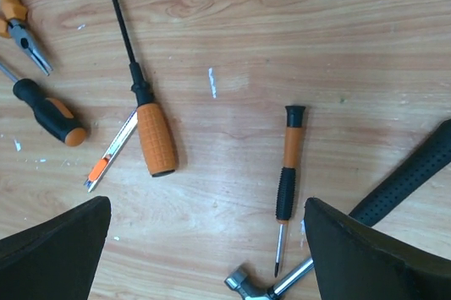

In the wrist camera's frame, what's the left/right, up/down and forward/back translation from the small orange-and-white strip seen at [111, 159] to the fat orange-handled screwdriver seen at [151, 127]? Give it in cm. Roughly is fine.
right: 5 cm, up: 3 cm and back: 4 cm
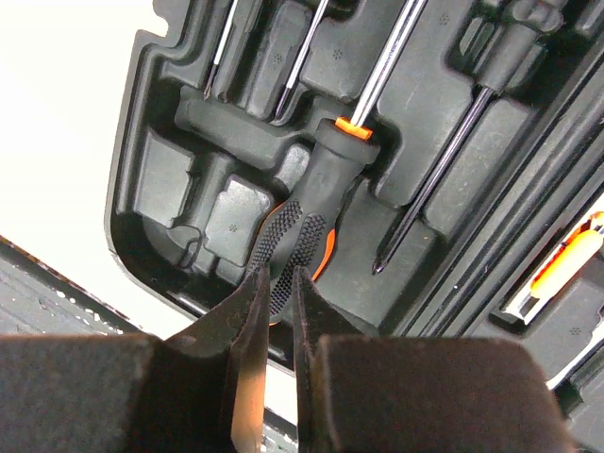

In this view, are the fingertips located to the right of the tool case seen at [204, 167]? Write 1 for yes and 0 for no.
1
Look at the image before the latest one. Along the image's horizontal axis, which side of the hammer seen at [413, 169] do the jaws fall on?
left
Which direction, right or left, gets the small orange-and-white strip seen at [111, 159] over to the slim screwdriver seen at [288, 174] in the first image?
right
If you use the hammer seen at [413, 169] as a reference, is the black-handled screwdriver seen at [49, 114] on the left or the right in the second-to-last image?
left
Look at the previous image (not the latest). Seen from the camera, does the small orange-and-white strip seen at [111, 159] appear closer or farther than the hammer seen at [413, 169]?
farther
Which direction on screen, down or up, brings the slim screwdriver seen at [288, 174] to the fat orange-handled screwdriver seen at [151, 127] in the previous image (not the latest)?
up
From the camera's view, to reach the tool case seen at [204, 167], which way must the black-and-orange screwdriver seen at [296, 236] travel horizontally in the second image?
left
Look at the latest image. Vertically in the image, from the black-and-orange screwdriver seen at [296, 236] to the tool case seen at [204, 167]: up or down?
up
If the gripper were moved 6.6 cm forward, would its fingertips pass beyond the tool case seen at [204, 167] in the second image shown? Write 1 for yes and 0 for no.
1
